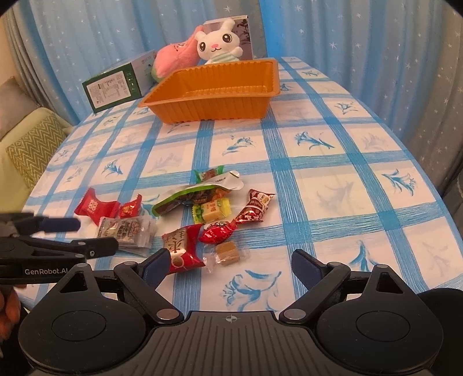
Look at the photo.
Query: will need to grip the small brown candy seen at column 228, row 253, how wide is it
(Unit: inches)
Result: Probably around 1.0 inches.
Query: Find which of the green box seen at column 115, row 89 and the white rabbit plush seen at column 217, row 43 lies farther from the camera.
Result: The green box is farther.
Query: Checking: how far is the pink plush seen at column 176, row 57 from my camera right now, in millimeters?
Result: The depth is 553 millimeters.
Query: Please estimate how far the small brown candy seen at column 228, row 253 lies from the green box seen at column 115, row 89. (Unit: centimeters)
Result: I get 64.0 centimeters.
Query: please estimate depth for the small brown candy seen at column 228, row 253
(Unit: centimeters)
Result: It's about 20.7 centimeters away.
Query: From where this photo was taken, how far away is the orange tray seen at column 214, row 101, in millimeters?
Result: About 349 millimeters.
